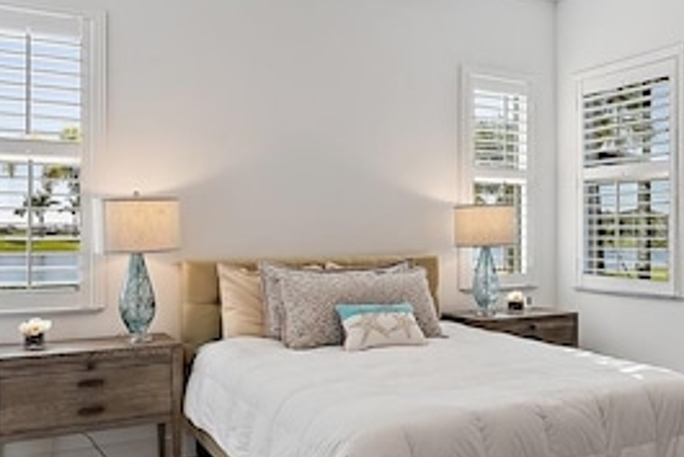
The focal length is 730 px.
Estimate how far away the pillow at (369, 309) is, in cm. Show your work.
Edges: (335, 313), (409, 304)
True size ≈ 36.7 cm
Apparent size = √((409 - 335)² + (313 - 304)²) = 75 px
Distance = focal length × true size / apparent size = 730 × 36.7 / 75 = 357.2 cm
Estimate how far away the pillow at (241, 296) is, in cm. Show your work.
Edges: (238, 263), (244, 337)
True size ≈ 38.0 cm
Apparent size = √((244 - 238)² + (337 - 263)²) = 74 px
Distance = focal length × true size / apparent size = 730 × 38.0 / 74 = 374.9 cm
